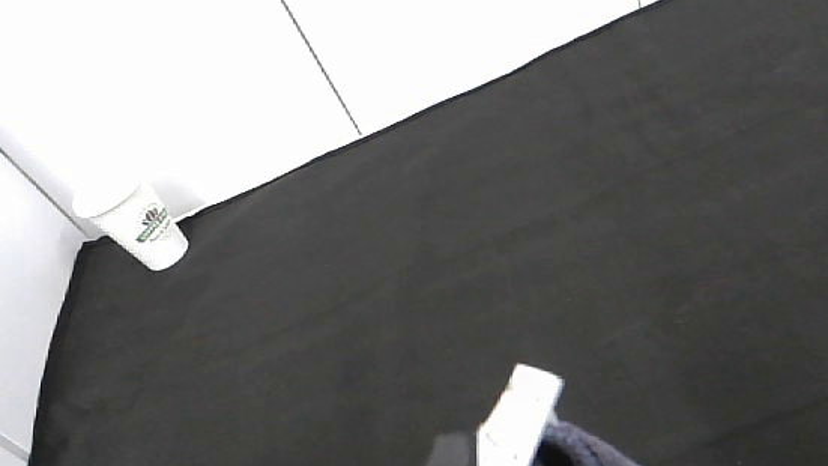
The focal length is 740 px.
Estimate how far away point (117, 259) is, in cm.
98.7
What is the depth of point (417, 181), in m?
0.861
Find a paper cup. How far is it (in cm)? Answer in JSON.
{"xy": [139, 223], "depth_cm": 87.9}
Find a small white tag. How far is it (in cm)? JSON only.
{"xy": [508, 438], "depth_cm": 10.4}
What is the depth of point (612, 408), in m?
0.561
